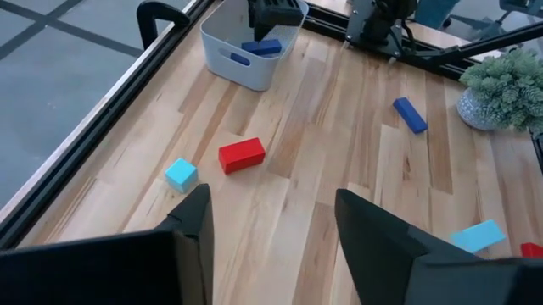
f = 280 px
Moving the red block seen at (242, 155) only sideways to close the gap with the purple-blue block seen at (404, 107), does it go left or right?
Right
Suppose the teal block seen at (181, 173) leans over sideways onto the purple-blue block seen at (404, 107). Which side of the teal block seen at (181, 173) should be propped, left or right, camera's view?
Right
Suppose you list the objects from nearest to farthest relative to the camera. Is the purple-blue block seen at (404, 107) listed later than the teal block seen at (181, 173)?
Yes
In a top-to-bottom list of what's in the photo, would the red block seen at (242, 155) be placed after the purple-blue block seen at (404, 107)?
Yes
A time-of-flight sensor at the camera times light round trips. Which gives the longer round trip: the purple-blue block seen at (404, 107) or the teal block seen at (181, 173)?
The purple-blue block
